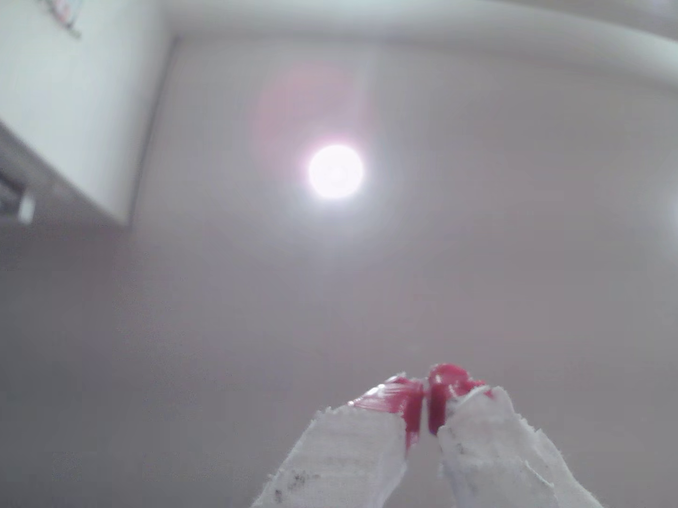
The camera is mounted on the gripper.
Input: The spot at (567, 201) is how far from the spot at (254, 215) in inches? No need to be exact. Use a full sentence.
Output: The Euclidean distance from the spot at (254, 215) to the spot at (567, 201) measures 20 in.
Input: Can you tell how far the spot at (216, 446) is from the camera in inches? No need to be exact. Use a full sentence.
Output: The estimated depth of the spot at (216, 446) from the camera is 34 in.
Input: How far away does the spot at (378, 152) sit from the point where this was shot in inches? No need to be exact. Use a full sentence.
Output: The spot at (378, 152) lies at roughly 37 in from the camera.
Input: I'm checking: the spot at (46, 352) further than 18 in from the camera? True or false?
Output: true
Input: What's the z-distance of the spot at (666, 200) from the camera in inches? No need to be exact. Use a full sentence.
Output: The distance from the camera to the spot at (666, 200) is 36 in.
